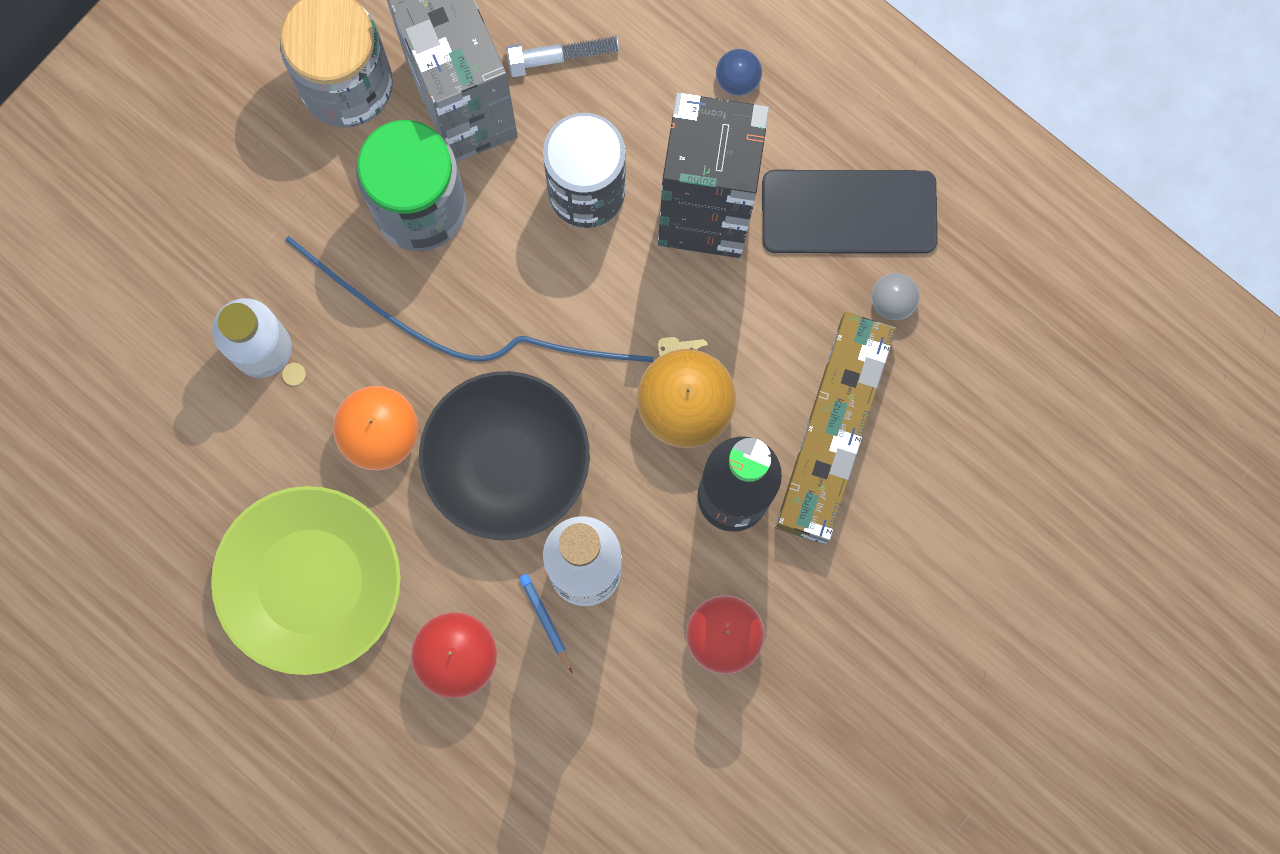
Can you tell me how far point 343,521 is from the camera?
1666 mm

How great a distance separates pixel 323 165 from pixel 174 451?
0.276m

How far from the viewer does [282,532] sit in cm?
167.0

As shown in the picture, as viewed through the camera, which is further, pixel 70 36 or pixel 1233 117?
pixel 1233 117

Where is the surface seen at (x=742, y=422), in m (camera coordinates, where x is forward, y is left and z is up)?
(1.693, -0.087, 0.004)

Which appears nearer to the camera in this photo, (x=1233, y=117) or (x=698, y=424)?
(x=698, y=424)

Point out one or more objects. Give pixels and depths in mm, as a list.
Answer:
- key (678, 345): 1699 mm

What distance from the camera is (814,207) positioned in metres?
1.714

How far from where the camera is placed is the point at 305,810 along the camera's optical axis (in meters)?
1.641

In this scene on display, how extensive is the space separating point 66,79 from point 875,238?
0.711 meters

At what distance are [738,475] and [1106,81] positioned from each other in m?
1.288

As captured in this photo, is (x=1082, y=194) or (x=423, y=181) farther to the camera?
(x=1082, y=194)

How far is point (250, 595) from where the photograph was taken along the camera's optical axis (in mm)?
1660

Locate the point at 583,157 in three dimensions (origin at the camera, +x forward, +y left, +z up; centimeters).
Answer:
(160.2, 4.5, 21.5)

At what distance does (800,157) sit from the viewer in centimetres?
172.9

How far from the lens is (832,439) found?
1.654 m

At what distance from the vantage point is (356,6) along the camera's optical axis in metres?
1.618

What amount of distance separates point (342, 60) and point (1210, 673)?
0.872 m
